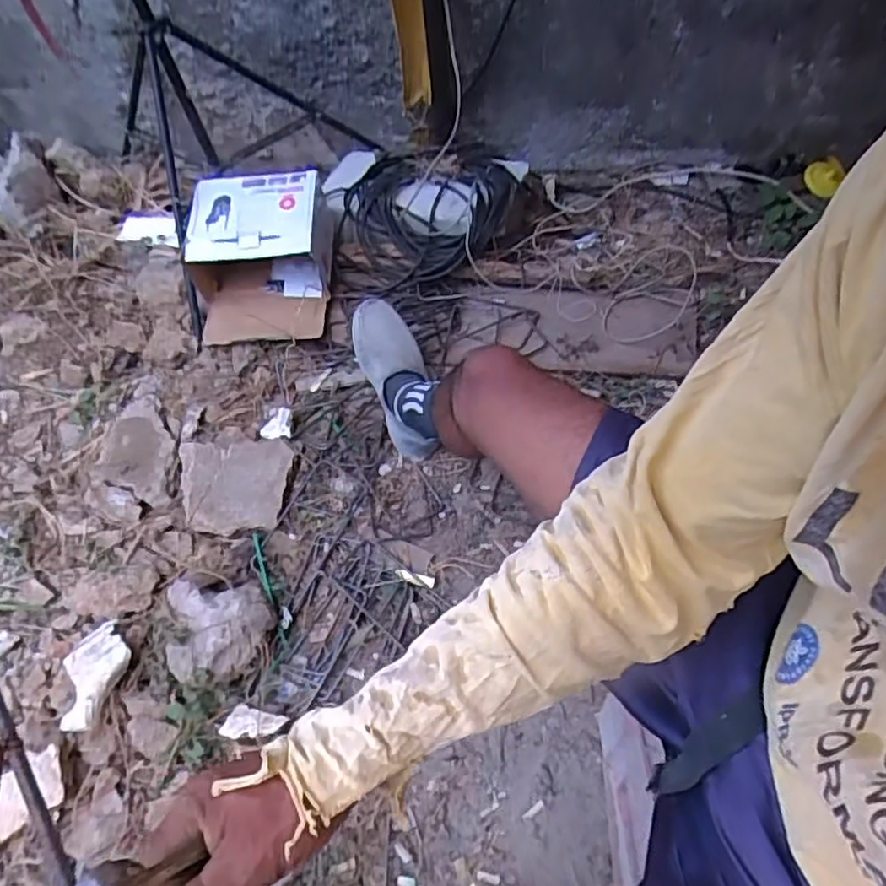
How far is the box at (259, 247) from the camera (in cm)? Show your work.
Endpoints: (258, 174), (258, 340)
True size ≈ 30.1 cm
Size in pixels = 340 - 174 = 166 px
Focal length ≈ 640 px
Depth = focal length × true size / size in pixels = 640 × 30.1 / 166 = 116.0 cm
